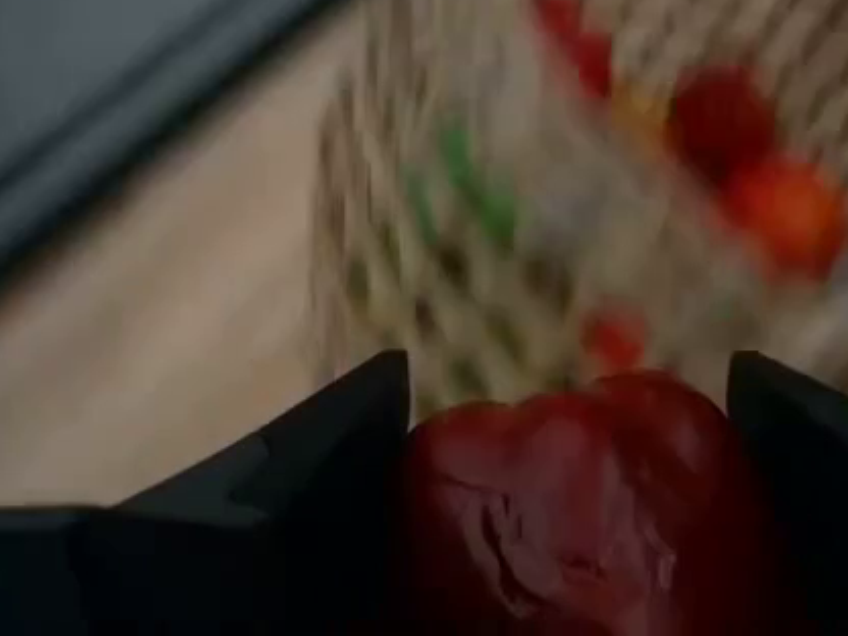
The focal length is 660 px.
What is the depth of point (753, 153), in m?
0.357
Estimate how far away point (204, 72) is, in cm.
47.5
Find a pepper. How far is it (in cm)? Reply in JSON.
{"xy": [588, 522], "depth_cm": 7.8}
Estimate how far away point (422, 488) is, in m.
0.087
